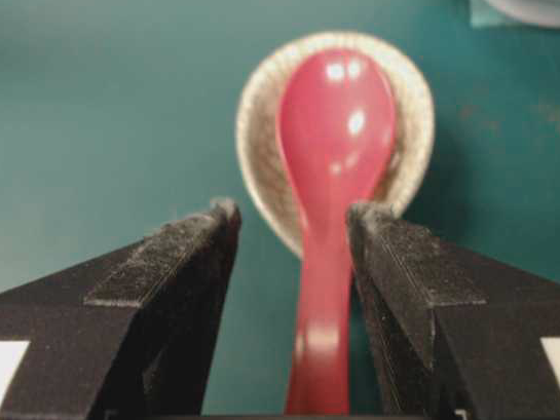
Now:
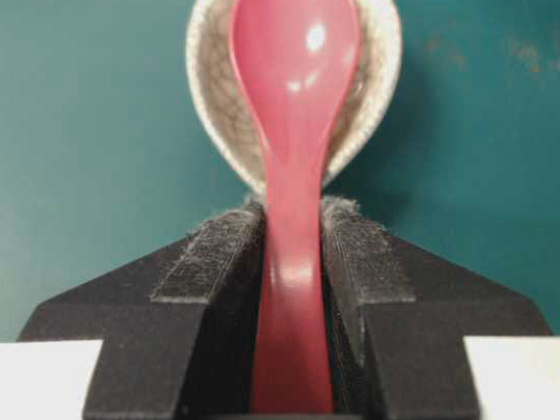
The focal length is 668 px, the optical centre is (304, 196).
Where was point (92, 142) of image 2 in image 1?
[156, 218]
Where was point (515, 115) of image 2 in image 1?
[548, 176]
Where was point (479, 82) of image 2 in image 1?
[512, 147]
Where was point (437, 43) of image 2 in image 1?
[470, 112]
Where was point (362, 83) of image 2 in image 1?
[398, 154]
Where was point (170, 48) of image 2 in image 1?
[223, 130]
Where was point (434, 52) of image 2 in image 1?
[467, 121]
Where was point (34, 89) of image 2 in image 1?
[104, 173]
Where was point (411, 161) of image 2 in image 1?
[449, 224]
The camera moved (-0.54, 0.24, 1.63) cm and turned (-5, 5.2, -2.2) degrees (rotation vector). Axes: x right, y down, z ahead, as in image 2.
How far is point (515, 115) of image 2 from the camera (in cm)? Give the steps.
Same point in image 1: (548, 176)
Lens distortion: small
With the camera's turn undone = (548, 176) rotated by (5, -5.2, 2.2) degrees = (484, 127)
Shift in x = 484 − 515 = -31 px
Pixels from centre = 484 − 304 = 180 px
Depth = (focal length × move right − pixels from centre × move ahead) / shift = (668 × (-0.54) − 180 × 1.63) / (-31) = (-360.72 − 293.4) / (-31) = -654.12 / (-31) = 21.1 cm
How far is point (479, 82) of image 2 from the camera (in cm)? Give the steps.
Same point in image 1: (512, 147)
Lens distortion: small
With the camera's turn undone = (512, 147) rotated by (5, -5.2, 2.2) degrees = (452, 97)
Shift in x = 452 − 479 = -27 px
Pixels from centre = 452 − 304 = 148 px
Depth = (focal length × move right − pixels from centre × move ahead) / shift = (668 × (-0.54) − 148 × 1.63) / (-27) = (-360.72 − 241.24) / (-27) = -601.96 / (-27) = 22.3 cm
